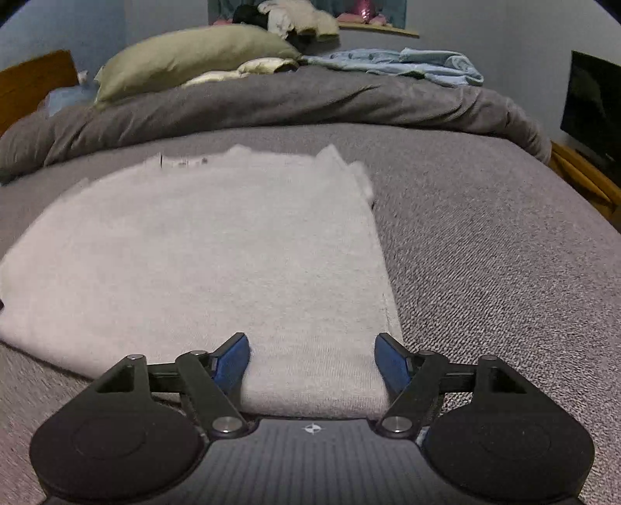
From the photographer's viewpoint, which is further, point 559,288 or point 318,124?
point 318,124

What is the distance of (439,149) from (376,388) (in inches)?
19.54

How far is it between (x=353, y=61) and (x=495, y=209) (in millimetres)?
869

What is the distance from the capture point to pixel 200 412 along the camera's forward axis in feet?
0.202

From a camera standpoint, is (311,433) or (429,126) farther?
(429,126)

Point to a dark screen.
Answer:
(594, 113)

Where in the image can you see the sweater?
[214, 249]

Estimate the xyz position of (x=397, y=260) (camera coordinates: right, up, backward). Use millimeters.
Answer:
(76, 10, -251)

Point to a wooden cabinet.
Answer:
(582,175)

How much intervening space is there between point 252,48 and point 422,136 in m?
0.695

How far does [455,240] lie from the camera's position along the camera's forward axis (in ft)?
0.891

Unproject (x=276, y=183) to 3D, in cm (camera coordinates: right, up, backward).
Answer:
(-4.5, 10.9, -34.2)

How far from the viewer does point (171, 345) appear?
5.74 inches

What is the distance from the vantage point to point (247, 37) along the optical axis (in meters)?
0.752

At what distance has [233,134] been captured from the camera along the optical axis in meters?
0.559

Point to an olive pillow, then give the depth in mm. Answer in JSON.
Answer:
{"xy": [194, 58], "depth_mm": 688}

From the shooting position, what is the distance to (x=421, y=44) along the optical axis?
1.660 m

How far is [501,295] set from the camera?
21.3 centimetres

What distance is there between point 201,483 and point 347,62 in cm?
113.9

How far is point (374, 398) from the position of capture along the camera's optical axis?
12.1 cm

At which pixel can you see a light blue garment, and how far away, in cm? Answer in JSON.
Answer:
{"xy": [408, 68], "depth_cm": 70.1}

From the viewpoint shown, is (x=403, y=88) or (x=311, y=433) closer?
(x=311, y=433)
